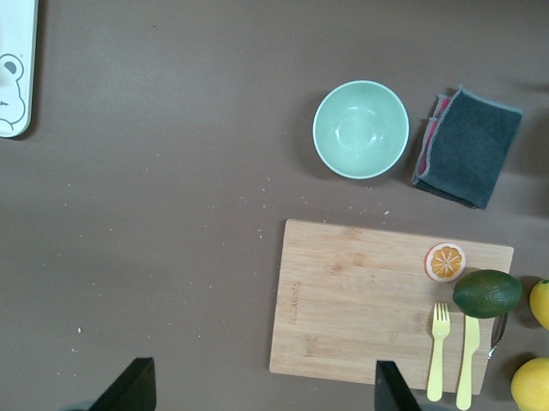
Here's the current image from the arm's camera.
side offset from the fingertips to the cutting board @ 356,298 = right 4.2 inches
lateral gap from the fingertips to the yellow plastic fork @ 440,311 = right 8.9 inches
the yellow plastic fork @ 440,311 depth along approach from the fingertips = 14.3 inches
